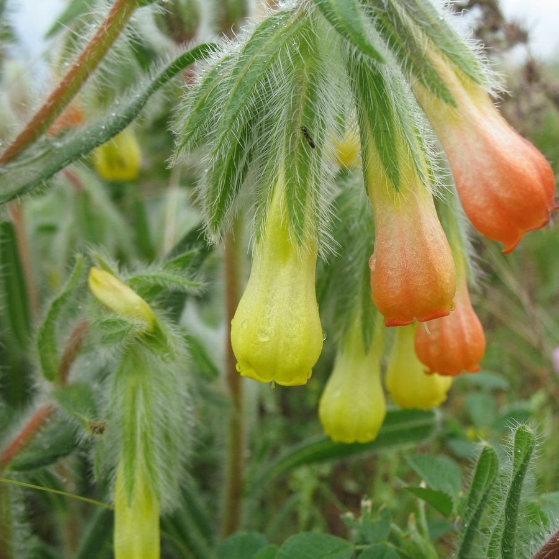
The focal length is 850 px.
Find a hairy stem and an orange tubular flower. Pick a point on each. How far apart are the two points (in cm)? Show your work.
Hairy stem: pixel (233, 389), depth ≈ 12.2 cm
Orange tubular flower: pixel (489, 160), depth ≈ 7.7 cm
Offset across the image ≈ 3.8 cm
Depth offset = 12.2 - 7.7 = 4.5 cm
Total distance = √(offset across the image² + depth offset²) = √(3.8² + 4.5²) = 5.9 cm
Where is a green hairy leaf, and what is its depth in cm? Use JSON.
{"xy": [70, 146], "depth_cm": 9.3}
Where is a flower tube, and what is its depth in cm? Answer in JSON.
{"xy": [279, 305], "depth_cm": 7.9}
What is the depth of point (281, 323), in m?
0.078
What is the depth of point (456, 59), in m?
0.082
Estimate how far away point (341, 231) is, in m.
0.098
